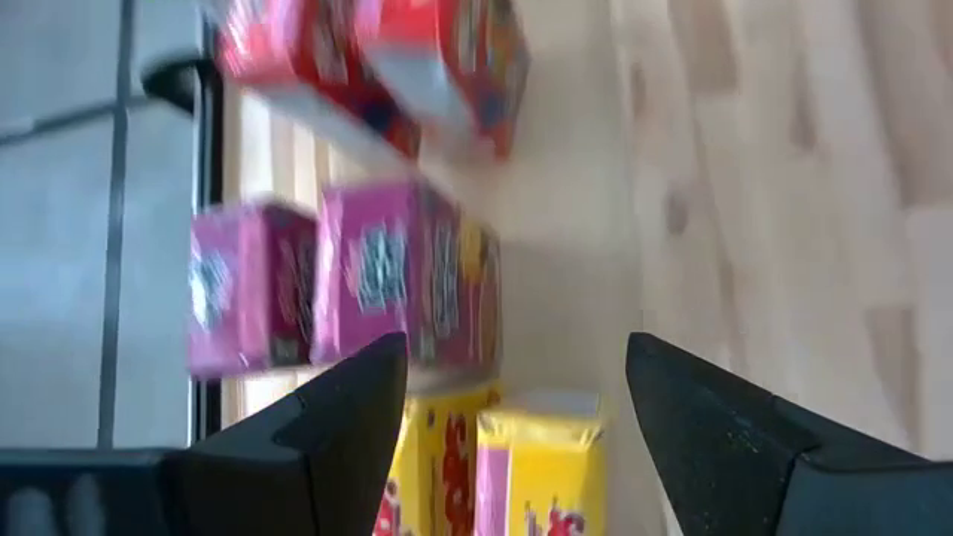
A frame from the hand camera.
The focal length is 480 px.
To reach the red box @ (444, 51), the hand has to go left.
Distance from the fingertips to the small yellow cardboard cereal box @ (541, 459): 5.1 centimeters.
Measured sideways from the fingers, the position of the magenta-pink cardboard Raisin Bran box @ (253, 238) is 10.1 centimeters to the left.
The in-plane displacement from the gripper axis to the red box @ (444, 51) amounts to 2.5 centimeters to the left and 7.3 centimeters up.
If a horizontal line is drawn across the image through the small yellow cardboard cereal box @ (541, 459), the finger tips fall above it.
